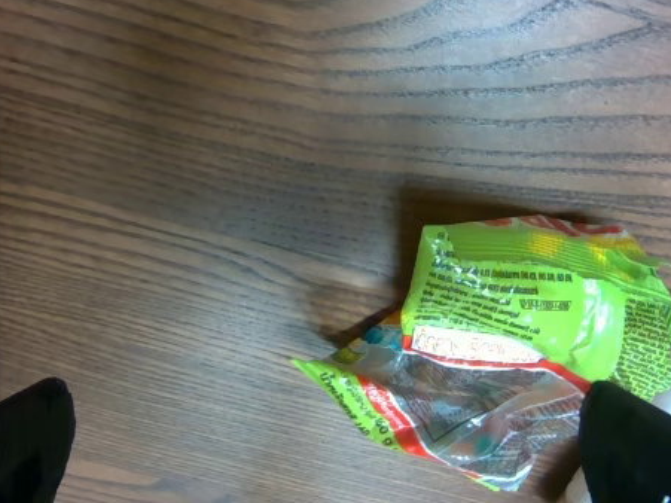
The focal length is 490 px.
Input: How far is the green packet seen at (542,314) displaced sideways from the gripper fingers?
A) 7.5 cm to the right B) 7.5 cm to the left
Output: A) 7.5 cm to the right
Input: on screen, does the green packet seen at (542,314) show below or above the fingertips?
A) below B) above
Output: B) above
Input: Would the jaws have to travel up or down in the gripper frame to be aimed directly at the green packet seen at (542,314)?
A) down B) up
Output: A) down
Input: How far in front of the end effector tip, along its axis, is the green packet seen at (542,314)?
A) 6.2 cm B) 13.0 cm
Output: A) 6.2 cm
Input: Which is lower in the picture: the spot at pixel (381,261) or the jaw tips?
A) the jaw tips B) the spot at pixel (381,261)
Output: A) the jaw tips
